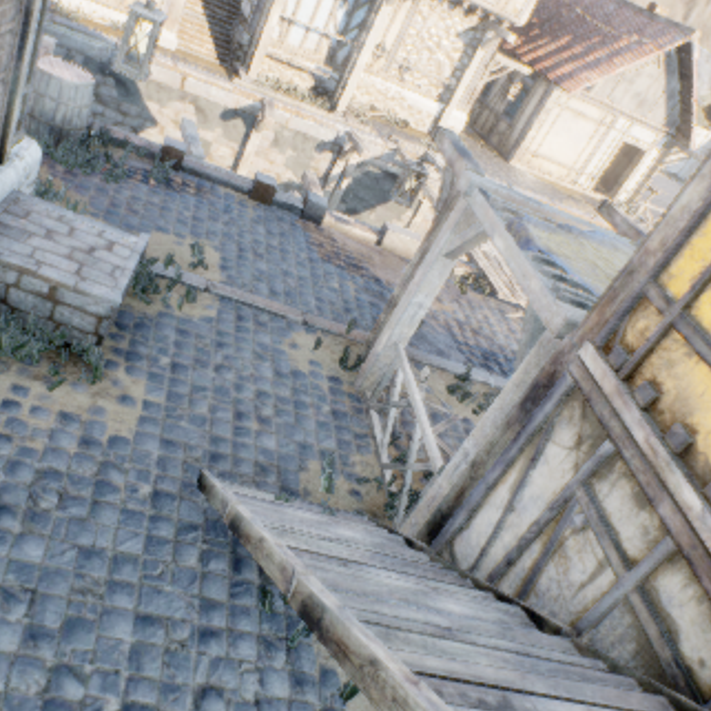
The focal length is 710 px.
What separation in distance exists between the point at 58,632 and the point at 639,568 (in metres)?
3.83

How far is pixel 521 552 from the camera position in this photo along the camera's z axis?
5.00m

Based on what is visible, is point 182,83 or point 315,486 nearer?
point 315,486

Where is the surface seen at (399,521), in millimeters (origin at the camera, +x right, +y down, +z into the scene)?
(433, 1723, 7359)

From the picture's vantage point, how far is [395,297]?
9127 mm

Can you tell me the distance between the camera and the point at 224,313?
9221 millimetres

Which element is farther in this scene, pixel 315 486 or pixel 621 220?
pixel 621 220

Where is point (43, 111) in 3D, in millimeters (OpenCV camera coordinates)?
(-4705, -3645, 10339)

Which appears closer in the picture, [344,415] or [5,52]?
[5,52]

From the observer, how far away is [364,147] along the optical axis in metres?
18.5

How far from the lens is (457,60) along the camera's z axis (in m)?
22.9

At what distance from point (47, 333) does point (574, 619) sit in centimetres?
559

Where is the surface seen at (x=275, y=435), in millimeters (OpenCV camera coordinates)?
(-896, 879, 7702)

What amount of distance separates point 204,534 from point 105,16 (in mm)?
15850

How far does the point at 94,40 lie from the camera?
52.3 feet

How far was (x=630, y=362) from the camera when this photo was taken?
182 inches

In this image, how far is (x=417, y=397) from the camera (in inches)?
309

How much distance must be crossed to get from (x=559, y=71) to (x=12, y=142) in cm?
2126

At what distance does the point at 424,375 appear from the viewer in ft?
33.7

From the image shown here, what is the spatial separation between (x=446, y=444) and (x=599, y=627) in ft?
16.3

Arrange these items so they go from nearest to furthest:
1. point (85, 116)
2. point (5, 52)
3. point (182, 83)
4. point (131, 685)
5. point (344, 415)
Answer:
point (131, 685) → point (5, 52) → point (344, 415) → point (85, 116) → point (182, 83)

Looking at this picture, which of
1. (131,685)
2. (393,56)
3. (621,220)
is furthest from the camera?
(393,56)

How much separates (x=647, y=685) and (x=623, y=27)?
26.4 meters
